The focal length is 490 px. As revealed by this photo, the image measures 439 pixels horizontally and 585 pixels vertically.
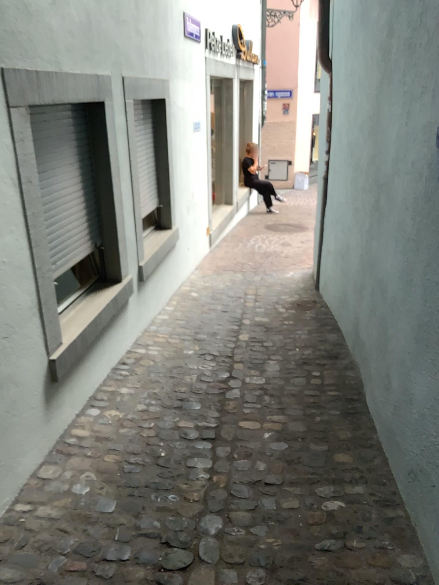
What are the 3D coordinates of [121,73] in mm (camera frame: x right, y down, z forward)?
(-630, -1379, 3174)

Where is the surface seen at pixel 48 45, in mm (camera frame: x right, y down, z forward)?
(-791, -1115, 2275)

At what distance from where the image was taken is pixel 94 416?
277 cm

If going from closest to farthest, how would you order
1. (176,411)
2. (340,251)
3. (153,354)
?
1. (176,411)
2. (153,354)
3. (340,251)

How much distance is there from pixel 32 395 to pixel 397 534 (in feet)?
5.51

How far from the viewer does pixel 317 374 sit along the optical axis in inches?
128

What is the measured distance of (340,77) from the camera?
3.75 metres

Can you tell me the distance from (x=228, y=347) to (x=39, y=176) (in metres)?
1.88

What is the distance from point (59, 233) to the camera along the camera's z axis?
265 centimetres

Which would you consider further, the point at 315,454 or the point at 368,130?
the point at 368,130

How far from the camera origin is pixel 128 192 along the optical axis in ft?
11.1

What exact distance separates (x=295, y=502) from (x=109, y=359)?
64.5 inches

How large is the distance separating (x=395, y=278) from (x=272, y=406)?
1.04 m

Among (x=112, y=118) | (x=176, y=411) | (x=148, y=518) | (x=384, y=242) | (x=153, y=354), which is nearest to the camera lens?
(x=148, y=518)

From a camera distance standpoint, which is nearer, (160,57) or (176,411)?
(176,411)

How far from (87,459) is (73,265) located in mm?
1343

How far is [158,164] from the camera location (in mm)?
4426

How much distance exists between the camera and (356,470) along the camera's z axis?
2.32 m

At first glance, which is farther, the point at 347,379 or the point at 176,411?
the point at 347,379

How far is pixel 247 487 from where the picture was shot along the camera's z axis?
2240 millimetres

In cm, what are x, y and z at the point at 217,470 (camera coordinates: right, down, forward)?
(-1, 88, 235)

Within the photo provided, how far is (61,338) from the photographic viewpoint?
2533 mm

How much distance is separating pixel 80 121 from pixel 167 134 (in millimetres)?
1616
